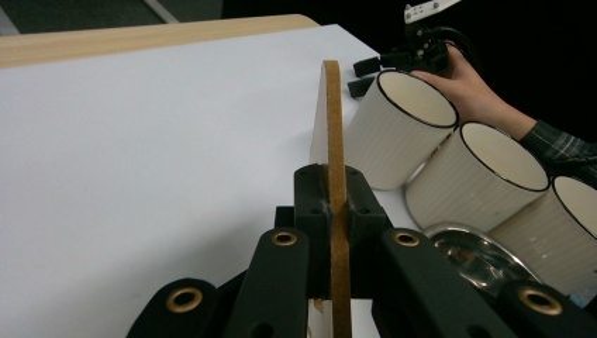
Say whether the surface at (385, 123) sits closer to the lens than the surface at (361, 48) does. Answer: Yes
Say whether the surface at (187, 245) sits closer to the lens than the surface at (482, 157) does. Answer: Yes
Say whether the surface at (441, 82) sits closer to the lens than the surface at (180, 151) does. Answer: No
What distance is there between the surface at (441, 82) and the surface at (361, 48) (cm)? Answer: Around 25.4 centimetres, point to point.
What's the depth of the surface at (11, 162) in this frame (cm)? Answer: Roughly 22.0 centimetres from the viewpoint.
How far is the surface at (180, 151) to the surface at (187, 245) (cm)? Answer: Roughly 9.5 centimetres.
